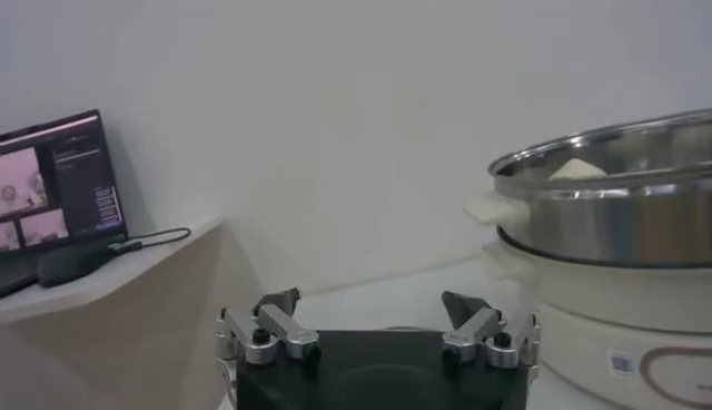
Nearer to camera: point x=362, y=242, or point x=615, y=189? Point x=615, y=189.
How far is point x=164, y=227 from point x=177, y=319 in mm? My estimate is 205mm.
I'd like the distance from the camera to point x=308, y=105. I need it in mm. Looks like 681mm.
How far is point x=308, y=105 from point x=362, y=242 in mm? It's about 281mm.
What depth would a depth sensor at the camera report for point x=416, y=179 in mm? Somewhere near 697mm.
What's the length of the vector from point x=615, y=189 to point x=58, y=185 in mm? Around 895mm.
